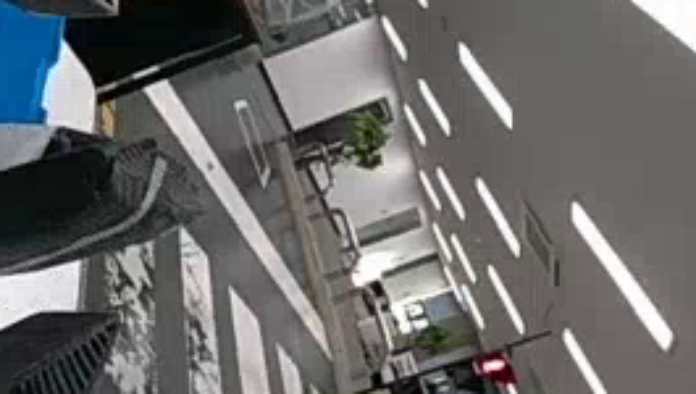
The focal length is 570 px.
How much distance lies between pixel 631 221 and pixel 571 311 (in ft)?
7.850

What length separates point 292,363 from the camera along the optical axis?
4.901 m

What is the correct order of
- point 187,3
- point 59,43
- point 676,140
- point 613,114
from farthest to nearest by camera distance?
1. point 613,114
2. point 676,140
3. point 187,3
4. point 59,43

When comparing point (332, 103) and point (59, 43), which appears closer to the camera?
point (59, 43)

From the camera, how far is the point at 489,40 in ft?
17.363

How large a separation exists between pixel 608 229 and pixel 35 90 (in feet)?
14.832

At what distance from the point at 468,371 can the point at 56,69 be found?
21.896 feet

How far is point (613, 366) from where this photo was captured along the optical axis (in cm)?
554.3

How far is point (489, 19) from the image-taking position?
5104mm

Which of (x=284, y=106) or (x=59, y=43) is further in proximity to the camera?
(x=284, y=106)

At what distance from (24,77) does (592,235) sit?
4.646 m

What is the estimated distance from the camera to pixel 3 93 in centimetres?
55.3

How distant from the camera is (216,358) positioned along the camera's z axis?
10.483 ft

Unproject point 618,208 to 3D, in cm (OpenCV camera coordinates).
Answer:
(189.4, 7.6, 410.1)

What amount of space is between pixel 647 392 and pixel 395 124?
5.376 meters

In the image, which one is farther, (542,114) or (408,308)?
(408,308)

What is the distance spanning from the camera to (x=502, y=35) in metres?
4.978

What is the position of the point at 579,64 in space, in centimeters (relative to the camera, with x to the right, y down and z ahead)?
(154.6, -89.7, 384.4)

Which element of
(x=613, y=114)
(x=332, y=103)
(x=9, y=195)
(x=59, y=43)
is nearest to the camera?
(x=9, y=195)

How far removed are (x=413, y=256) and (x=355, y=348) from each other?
2.205m

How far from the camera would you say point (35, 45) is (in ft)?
1.998

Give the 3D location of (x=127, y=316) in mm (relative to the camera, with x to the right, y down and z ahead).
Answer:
(-910, 489, 2335)

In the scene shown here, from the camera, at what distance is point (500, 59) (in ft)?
17.157
